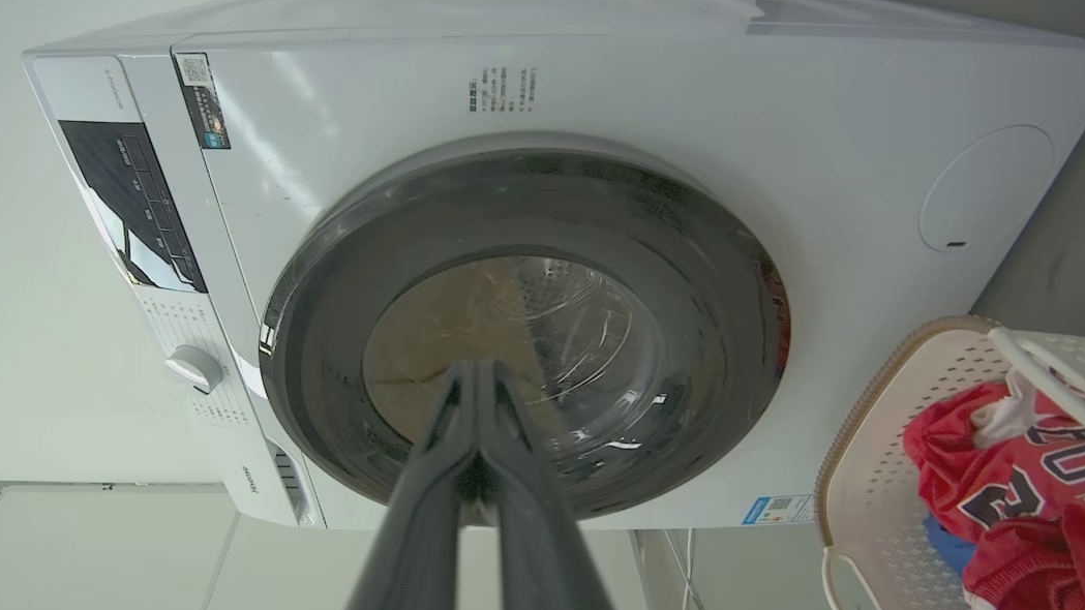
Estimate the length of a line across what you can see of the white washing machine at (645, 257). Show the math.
Actual size ≈ 79.6 cm
Opposite edges: (114, 257), (1002, 257)
Size in the image = 1002 - 114 = 888 px
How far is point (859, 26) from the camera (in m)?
0.344
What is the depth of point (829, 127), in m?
0.374
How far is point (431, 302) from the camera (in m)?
0.487
